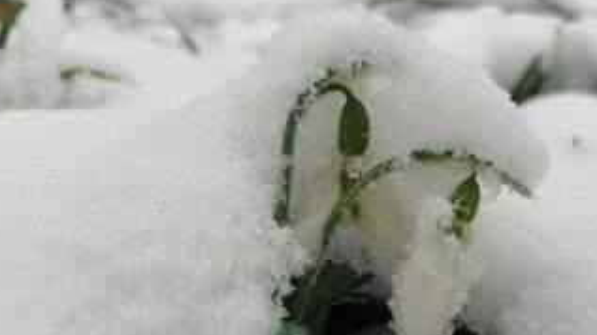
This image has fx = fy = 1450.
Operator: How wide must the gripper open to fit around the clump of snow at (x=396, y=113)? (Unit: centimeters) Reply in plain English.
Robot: Around 5.2 cm across.
